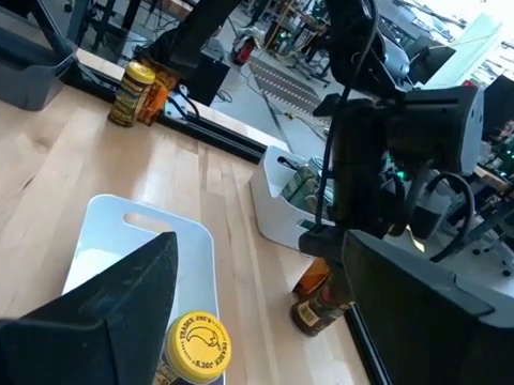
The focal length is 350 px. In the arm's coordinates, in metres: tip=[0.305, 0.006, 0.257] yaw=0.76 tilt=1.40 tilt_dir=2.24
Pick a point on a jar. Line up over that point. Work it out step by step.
Jar: pixel (316, 308)
Where the gripper would land: below the image
Offset right in the image ≈ 0.234 m
Offset up in the image ≈ 0.220 m
Image right, in the arm's axes = (cos(yaw), sin(yaw)) = (cos(0.76), sin(0.76)) = (0.725, 0.689)
Image up, in the arm's axes = (-sin(yaw), cos(yaw)) = (-0.689, 0.725)
Move = offset right × image right + offset up × image up = 0.234 × (0.725, 0.689) + 0.220 × (-0.689, 0.725) = (0.018, 0.321) m
Goal = tip + move = (0.305, 0.006) + (0.018, 0.321) = (0.323, 0.327) m
Distance to move = √(0.018² + 0.321²) = 0.322 m
Already lined up (within 0.02 m)? 0.322 ≥ 0.02, so no
